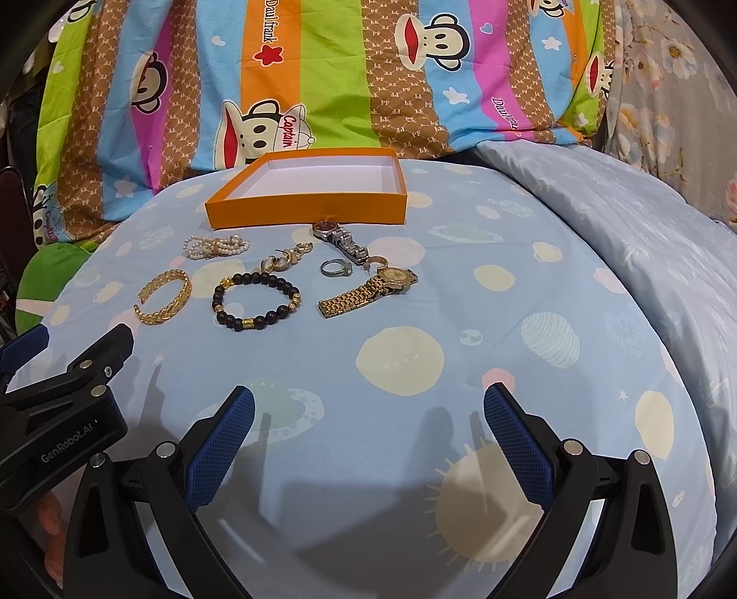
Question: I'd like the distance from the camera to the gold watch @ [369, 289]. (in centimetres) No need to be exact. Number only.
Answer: 20

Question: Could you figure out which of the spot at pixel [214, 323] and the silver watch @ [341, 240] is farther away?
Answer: silver watch @ [341, 240]

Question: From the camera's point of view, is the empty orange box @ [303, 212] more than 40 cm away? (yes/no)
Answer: No.

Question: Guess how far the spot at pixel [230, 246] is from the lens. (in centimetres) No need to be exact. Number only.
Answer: 24

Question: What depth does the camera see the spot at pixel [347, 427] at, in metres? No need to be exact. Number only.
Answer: 0.13

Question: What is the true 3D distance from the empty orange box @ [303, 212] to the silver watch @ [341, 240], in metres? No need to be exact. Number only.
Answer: 0.06

